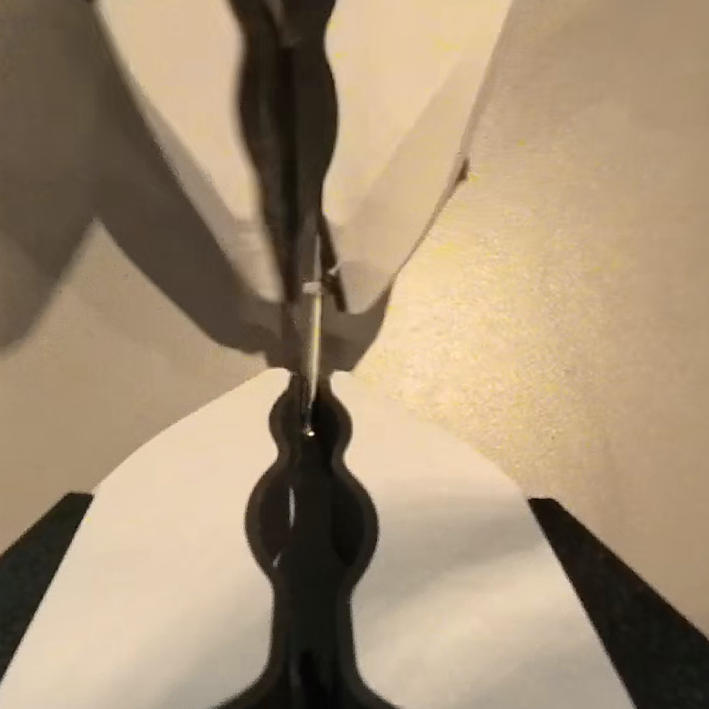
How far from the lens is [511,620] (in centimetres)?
7.7

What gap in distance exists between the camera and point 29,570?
0.079m

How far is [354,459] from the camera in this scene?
0.102 m

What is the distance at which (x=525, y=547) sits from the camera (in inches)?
3.43

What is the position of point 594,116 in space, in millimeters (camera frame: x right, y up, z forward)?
(54, 52, 175)

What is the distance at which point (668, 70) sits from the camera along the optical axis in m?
0.181

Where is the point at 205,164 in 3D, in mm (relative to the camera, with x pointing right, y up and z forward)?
(-25, 30, 121)

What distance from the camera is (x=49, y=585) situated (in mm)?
77

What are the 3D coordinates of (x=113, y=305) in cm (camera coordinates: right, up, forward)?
(-5.1, 0.9, 14.9)

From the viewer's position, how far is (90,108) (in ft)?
0.535

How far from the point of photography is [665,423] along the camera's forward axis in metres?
0.153

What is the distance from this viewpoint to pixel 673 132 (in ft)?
0.576
